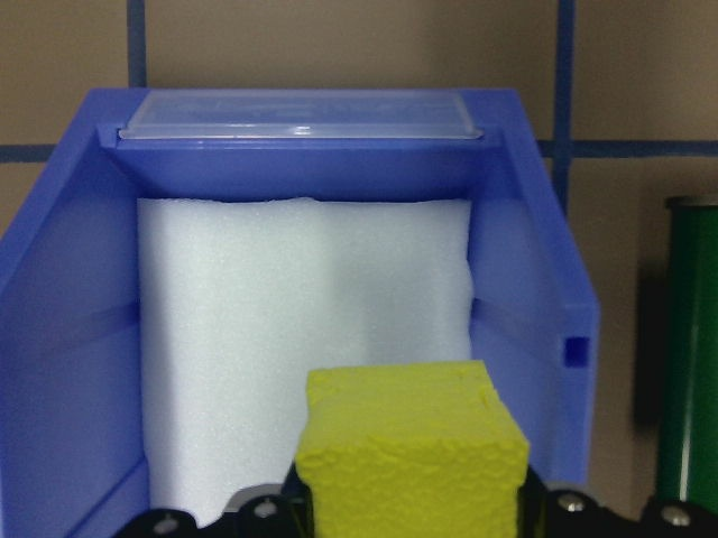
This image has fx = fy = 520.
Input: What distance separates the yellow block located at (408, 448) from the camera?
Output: 12.0 cm
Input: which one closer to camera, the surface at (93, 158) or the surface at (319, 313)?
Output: the surface at (93, 158)
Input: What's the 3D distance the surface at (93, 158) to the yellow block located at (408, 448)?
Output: 18.9 cm
